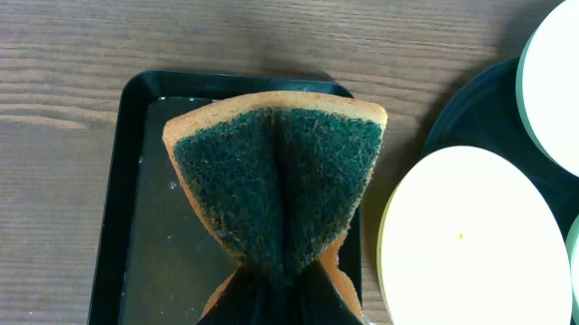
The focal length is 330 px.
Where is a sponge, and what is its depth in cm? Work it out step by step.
Position in the image: (274, 151)
Edges: (209, 230), (333, 96)
Size in pixels = √((333 - 209)² + (230 - 96)²) = 183 px
Real size ≈ 4.5 cm
Distance from the camera = focal length × real size / size in pixels = 330 × 4.5 / 183 = 8.1 cm
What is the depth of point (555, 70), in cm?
31.1
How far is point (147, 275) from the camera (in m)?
0.26
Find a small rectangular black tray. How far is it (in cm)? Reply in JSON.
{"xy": [163, 265], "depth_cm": 25.8}
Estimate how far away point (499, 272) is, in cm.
27.4
